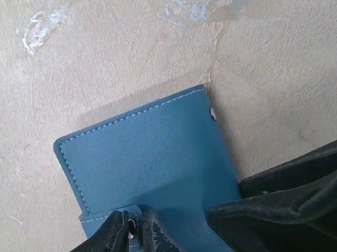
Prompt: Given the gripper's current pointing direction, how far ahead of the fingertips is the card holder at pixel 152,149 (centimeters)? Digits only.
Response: 2.7

